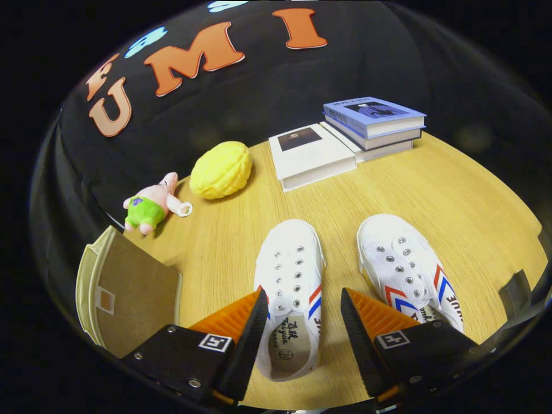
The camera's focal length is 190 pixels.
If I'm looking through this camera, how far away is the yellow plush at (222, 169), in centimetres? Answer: ~38 cm.
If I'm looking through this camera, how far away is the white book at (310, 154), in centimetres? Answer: ~39 cm.
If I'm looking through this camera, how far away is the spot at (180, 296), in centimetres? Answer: ~27 cm.
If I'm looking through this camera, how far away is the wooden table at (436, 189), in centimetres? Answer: ~23 cm.
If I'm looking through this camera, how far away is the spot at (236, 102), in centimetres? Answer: ~59 cm.
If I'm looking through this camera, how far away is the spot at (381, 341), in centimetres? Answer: ~5 cm.
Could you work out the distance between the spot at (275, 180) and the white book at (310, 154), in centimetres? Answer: ~10 cm.
